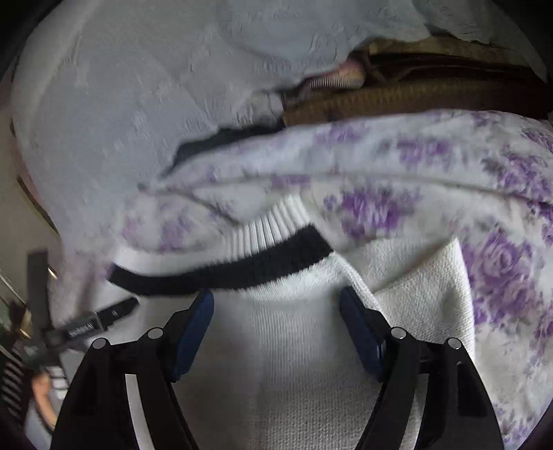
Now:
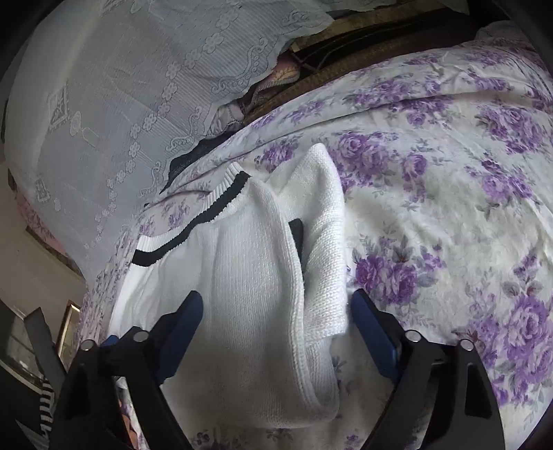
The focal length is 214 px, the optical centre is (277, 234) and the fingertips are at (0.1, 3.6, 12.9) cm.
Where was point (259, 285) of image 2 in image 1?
out of view
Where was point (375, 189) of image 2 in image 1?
[506, 339]
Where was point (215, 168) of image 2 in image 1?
[241, 180]
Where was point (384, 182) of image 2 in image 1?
[515, 330]
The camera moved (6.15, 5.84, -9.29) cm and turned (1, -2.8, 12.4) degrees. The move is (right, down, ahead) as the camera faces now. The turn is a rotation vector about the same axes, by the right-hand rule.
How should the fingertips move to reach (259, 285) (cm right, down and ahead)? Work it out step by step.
Match in image 1: out of view, so can't triangulate
Depth by eye: about 13.5 cm
Right of the camera = (x - centre x) * depth / focal length = (259 - 277) * 13.5 / 214 = -1.1 cm
Down from the camera = (y - centre y) * depth / focal length = (285 - 234) * 13.5 / 214 = 3.2 cm
Offset = (right, down, depth) - fingertips = (-1.1, 3.2, 13.5) - (0.1, 3.6, 12.9) = (-1.2, -0.4, 0.6) cm
Between the fingers? maybe
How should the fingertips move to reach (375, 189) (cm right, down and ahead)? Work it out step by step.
Match in image 1: (506, 339)
Lens distortion: too large to triangulate
Depth by eye: about 12.7 cm
Right of the camera: about 6.4 cm
Down from the camera: about -2.9 cm
Offset = (right, down, depth) - fingertips = (6.4, -2.9, 12.7) - (0.1, 3.6, 12.9) = (6.3, -6.5, -0.2) cm
Between the fingers? no
